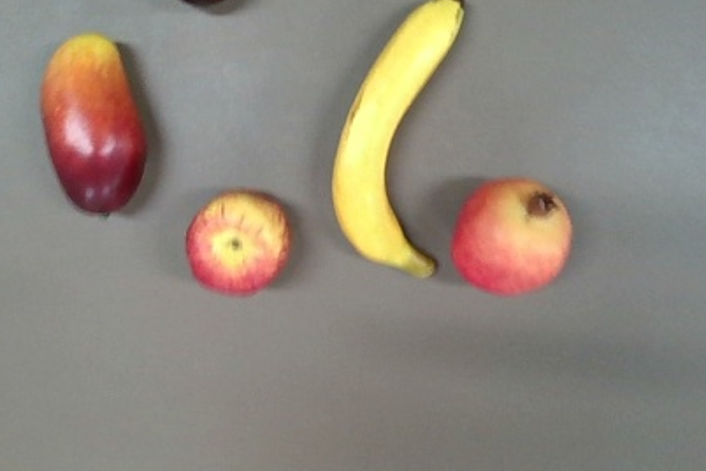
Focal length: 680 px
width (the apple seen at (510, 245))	74 mm
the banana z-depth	441 mm
